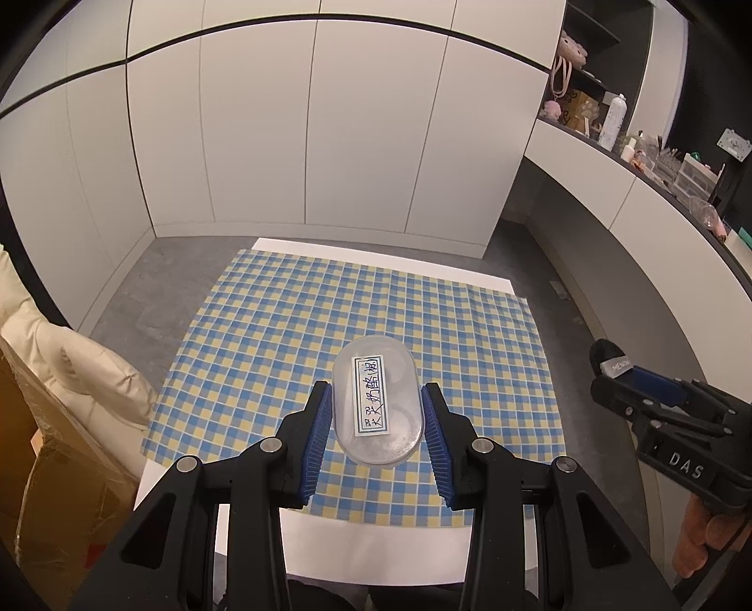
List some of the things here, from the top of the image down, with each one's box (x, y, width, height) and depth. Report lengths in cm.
1. white cabinet: [306, 21, 140, 211]; 81.0 cm
2. white cabinet: [201, 21, 115, 202]; 89.7 cm
3. white cabinet: [407, 38, 140, 208]; 84.6 cm
4. white cabinet: [525, 120, 112, 108]; 57.6 cm
5. checkered tablecloth: [142, 250, 422, 276]; 41.4 cm

